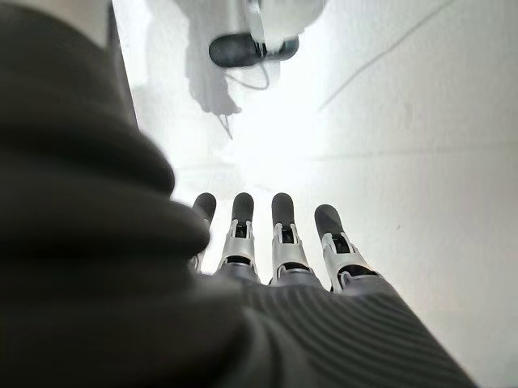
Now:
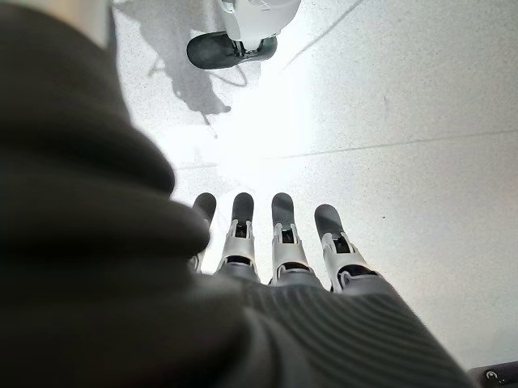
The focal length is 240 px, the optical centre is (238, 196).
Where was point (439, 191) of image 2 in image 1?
[459, 202]
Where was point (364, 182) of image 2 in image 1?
[380, 188]
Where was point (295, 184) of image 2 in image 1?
[309, 189]
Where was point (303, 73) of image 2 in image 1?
[323, 76]
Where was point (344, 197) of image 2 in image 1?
[358, 203]
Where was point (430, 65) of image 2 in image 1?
[454, 73]
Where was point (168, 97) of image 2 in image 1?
[187, 95]
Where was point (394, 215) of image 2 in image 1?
[410, 224]
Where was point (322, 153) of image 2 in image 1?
[338, 156]
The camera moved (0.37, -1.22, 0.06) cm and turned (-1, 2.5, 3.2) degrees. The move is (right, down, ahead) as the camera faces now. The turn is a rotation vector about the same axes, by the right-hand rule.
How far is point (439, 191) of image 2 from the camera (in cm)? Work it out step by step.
Match in image 1: (459, 202)
Lens distortion: small
Without the rotation = (459, 202) rotated by (1, -2.5, -3.2) degrees = (440, 186)
Shift in y = 186 - 191 = -5 px, too small to triangulate
Estimated depth ~ 55.7 cm
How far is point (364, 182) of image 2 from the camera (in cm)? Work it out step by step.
Match in image 1: (380, 188)
Lens distortion: small
Without the rotation = (380, 188) rotated by (1, -2.5, -3.2) degrees = (366, 177)
Shift in y = 177 - 182 = -5 px, too small to triangulate
Estimated depth ~ 56.4 cm
